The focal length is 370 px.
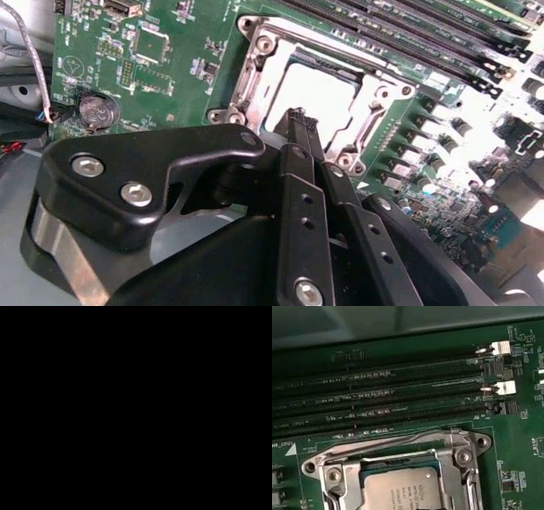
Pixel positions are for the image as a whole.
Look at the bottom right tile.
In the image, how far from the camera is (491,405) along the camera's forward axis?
0.20 m

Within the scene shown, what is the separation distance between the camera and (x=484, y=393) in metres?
0.20

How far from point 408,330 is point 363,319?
46mm

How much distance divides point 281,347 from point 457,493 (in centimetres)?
12.2

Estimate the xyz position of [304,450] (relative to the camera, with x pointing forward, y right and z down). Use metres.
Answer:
(0.200, -0.056, 0.022)

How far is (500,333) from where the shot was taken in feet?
0.66

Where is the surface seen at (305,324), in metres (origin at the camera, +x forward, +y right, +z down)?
(0.156, -0.044, -0.036)

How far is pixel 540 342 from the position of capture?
20.2 centimetres

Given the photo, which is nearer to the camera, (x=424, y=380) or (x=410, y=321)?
(x=410, y=321)

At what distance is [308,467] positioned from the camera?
0.661 ft

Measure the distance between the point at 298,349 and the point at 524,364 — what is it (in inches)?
4.89

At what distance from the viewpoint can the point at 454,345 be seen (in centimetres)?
19.8

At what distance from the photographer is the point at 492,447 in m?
0.20

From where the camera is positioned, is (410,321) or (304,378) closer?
(410,321)

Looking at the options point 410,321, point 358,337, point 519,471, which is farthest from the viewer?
point 519,471

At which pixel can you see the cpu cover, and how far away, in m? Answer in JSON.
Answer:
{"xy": [456, 466], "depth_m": 0.201}

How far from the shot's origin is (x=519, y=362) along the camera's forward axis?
0.20 meters

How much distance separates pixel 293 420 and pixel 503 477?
11.9 centimetres
